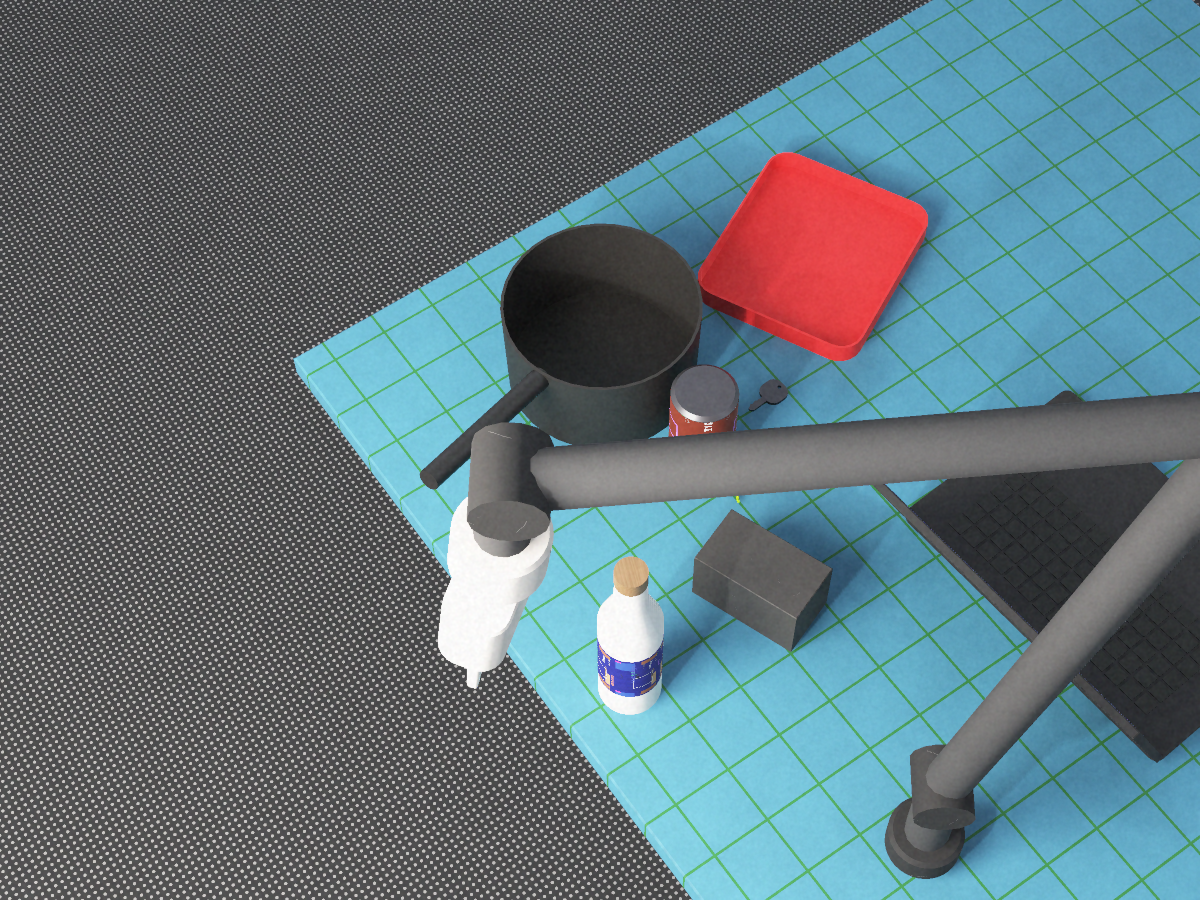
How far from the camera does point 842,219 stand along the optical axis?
2251mm

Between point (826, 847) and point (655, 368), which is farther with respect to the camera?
point (655, 368)

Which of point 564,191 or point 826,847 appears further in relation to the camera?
point 564,191

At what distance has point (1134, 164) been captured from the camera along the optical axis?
229.1 cm

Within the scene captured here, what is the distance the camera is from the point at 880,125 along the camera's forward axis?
232.2cm

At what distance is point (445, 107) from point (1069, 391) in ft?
4.981

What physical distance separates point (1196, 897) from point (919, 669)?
1.052ft

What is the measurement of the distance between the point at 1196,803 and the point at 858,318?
603mm

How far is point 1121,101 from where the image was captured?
2.337 m

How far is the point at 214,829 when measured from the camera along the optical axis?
2.737 m

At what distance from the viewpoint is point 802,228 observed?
2245mm

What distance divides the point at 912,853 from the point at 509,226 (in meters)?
1.613

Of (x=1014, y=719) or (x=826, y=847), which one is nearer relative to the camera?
(x=1014, y=719)

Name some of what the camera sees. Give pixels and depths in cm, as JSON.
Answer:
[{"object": "pot", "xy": [591, 337], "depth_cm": 217.3}, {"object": "tray", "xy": [812, 256], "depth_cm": 222.6}]

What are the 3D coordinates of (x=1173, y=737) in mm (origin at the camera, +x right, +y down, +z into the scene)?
(530, 266, 1930)

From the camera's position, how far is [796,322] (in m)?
2.183

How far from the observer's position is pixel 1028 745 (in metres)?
1.940

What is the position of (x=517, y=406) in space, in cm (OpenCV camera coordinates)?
(-7.9, -4.2, 199.5)
